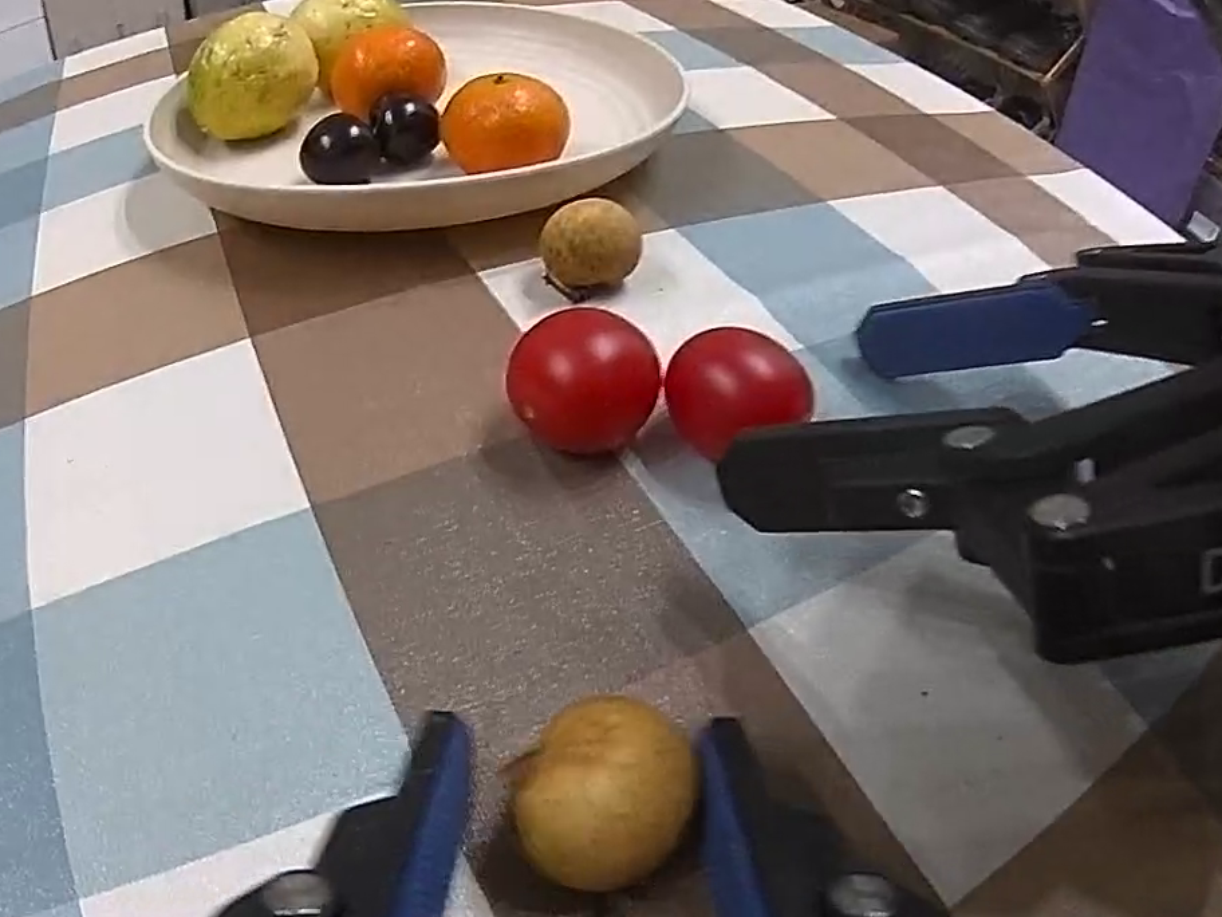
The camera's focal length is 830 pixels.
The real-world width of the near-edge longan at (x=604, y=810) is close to 0.03 metres.
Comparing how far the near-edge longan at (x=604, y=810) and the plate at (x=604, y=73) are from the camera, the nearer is the near-edge longan.
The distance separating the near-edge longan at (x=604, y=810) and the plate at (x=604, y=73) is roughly 0.30 metres.
